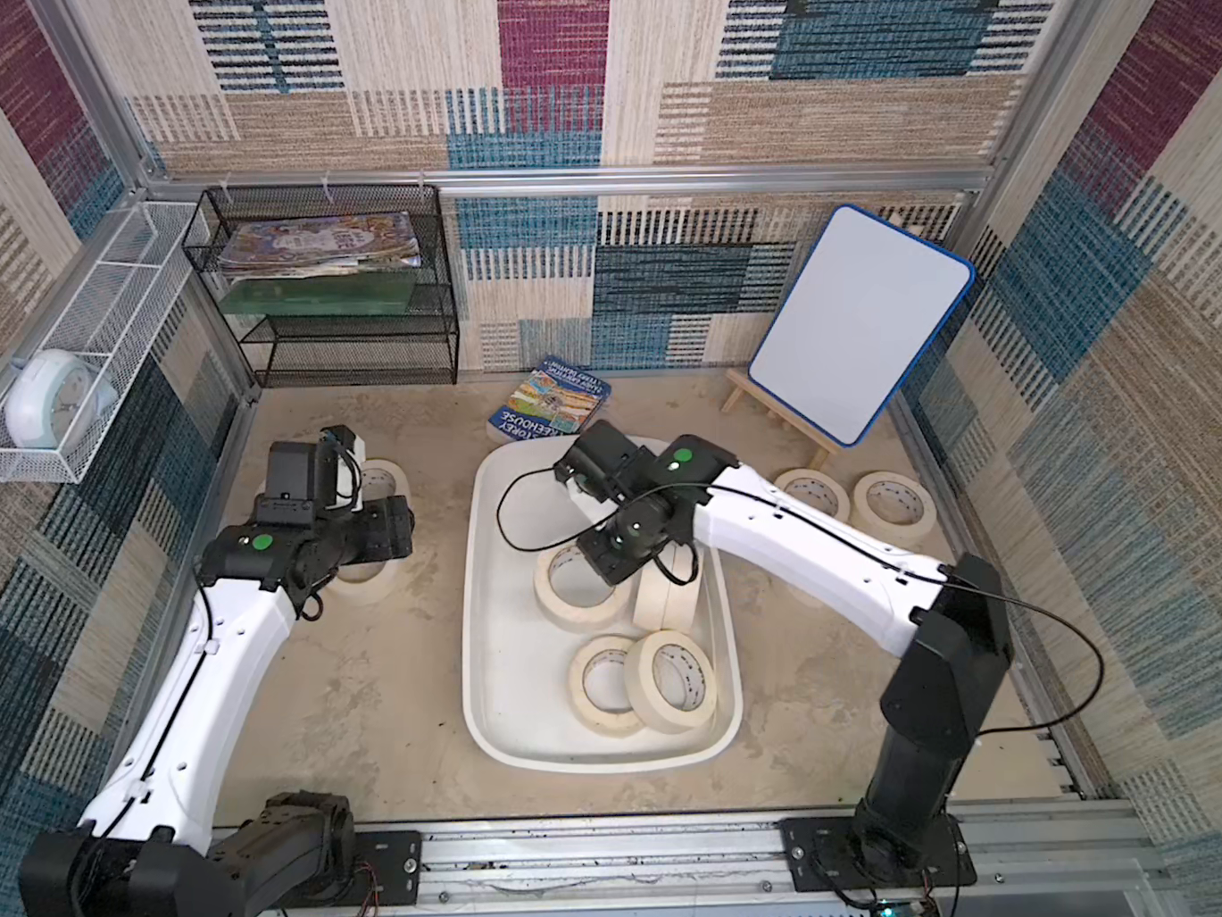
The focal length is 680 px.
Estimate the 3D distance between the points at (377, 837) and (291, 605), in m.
0.389
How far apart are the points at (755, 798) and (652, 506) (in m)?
0.458
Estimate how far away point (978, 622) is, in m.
0.475
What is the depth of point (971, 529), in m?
1.069
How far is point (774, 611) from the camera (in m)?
0.946
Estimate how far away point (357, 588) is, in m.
0.946
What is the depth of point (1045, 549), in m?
0.906
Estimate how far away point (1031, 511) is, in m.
0.935
